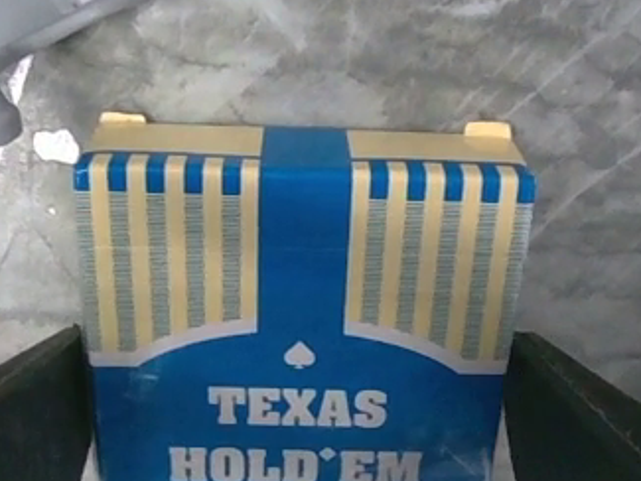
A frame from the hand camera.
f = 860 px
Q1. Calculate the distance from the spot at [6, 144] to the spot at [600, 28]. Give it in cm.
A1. 9.6

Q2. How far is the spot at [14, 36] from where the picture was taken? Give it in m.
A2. 0.125

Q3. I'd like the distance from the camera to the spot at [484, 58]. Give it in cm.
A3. 13.4

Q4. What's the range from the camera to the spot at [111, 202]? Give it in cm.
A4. 11.9

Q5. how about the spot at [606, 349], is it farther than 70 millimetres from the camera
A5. Yes.

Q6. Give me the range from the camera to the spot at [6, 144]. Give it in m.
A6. 0.138

